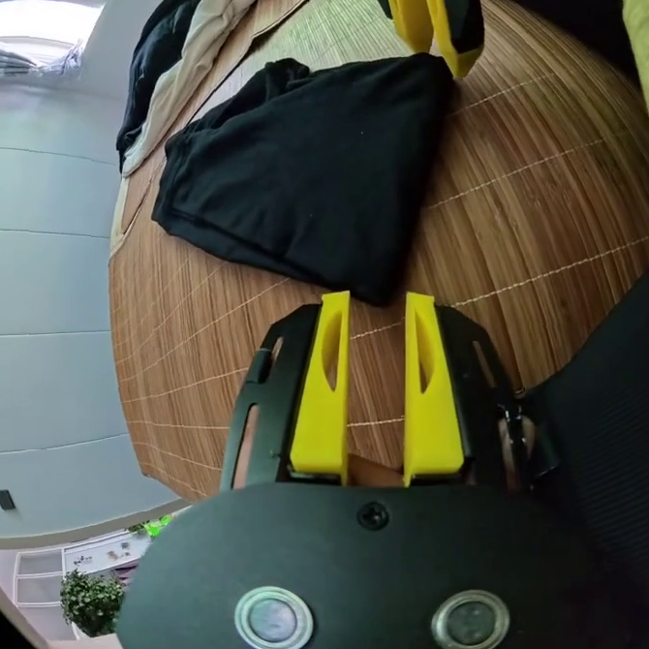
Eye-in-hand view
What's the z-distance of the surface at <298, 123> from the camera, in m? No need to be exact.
around 0.24 meters
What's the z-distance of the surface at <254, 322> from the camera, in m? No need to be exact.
around 0.34 meters
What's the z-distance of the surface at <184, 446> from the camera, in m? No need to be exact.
around 0.56 meters
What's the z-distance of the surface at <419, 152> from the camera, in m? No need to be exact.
around 0.18 meters
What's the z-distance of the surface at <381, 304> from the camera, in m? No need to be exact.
around 0.22 meters
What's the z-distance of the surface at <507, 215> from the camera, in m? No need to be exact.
around 0.16 meters
